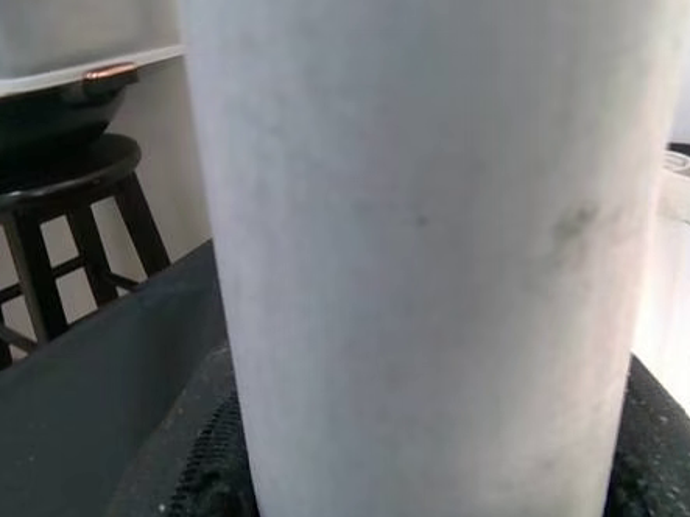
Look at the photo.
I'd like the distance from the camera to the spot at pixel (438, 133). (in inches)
2.0 in
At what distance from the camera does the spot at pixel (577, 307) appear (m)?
0.057 m
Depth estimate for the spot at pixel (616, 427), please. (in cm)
5.9 cm
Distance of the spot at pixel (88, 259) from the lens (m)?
0.876 m
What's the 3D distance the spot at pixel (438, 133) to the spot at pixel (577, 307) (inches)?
0.8 in
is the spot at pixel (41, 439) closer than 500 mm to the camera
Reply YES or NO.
YES
